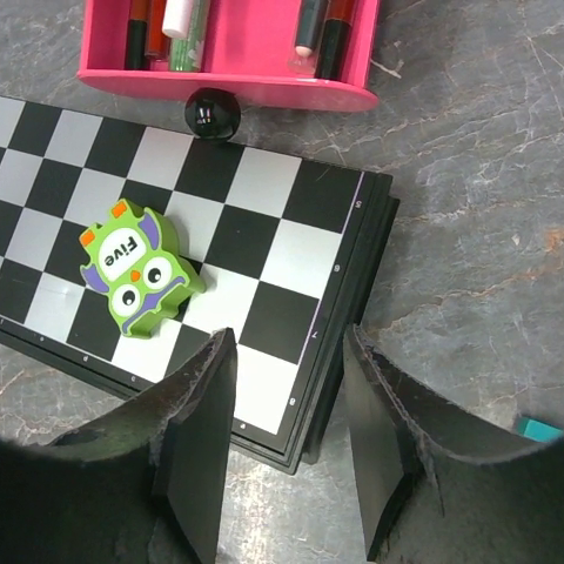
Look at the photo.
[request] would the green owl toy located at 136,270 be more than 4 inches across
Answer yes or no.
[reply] no
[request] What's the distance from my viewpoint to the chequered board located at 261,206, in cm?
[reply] 27.9 centimeters
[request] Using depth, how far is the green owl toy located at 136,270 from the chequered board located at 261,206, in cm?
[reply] 7.6 centimeters
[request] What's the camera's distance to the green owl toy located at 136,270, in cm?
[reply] 27.4 centimeters
